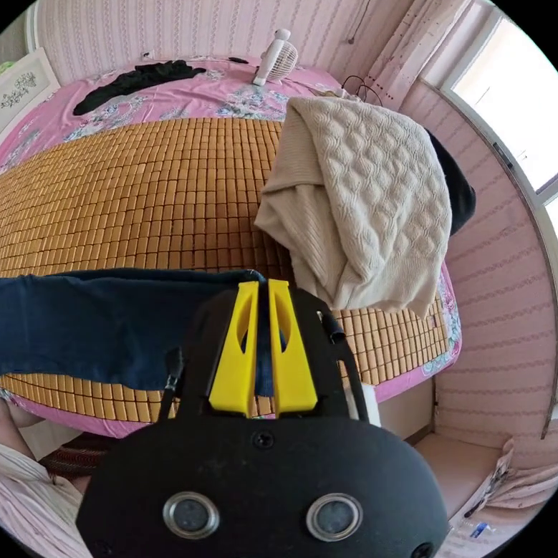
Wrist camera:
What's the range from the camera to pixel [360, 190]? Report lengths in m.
0.211m
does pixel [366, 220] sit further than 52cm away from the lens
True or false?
false
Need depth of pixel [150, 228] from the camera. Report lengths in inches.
14.6in
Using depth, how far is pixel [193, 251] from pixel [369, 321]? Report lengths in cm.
41.3cm
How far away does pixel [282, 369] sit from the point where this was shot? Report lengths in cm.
6.8cm
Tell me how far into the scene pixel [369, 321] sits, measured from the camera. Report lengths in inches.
16.8in
